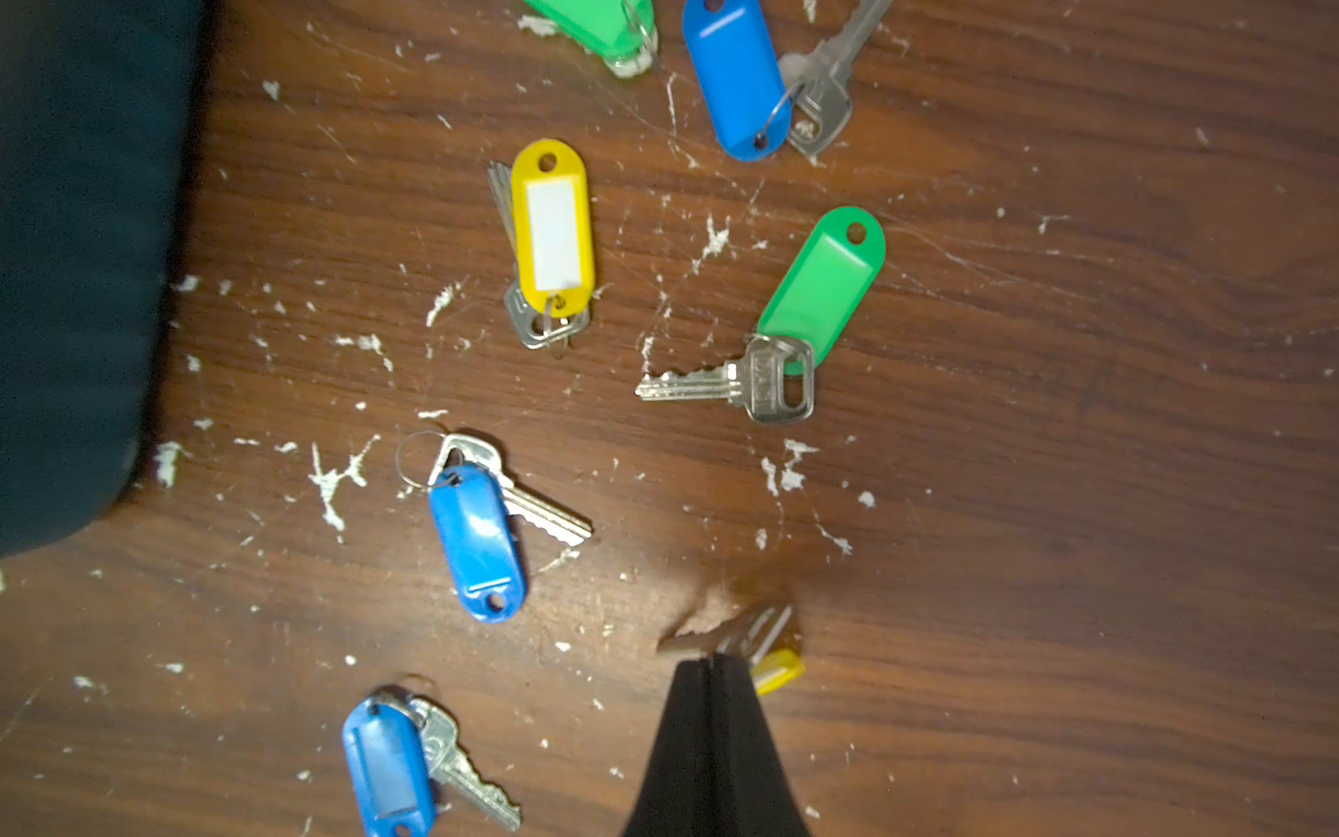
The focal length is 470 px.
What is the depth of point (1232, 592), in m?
0.142
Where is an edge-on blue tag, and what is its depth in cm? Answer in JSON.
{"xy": [467, 503], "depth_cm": 14.9}
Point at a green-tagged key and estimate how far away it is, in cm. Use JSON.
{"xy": [839, 263], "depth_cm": 14.2}
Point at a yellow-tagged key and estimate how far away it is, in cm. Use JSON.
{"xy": [551, 199], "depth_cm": 14.7}
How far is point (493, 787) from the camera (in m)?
0.157
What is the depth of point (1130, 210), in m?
0.141
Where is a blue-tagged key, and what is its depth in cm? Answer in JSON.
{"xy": [727, 36], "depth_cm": 13.8}
